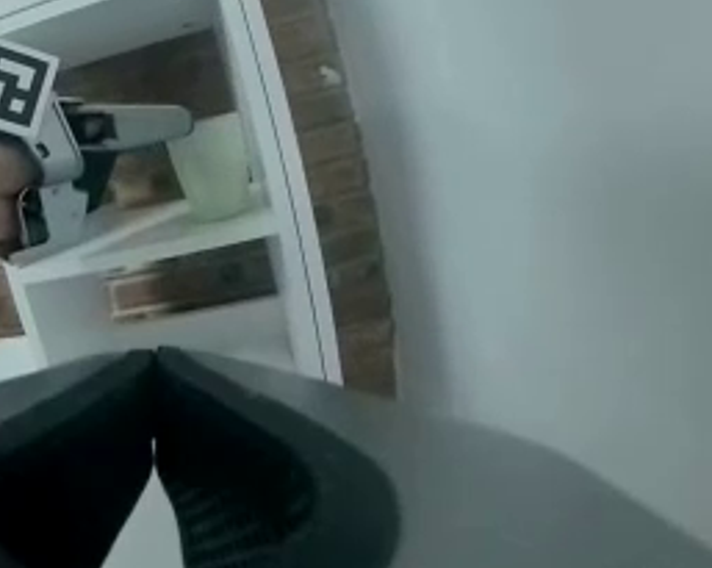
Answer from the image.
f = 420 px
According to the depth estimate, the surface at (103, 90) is 50.9 cm from the camera.
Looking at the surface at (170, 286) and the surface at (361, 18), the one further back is the surface at (170, 286).
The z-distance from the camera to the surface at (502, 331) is 42.2 cm.
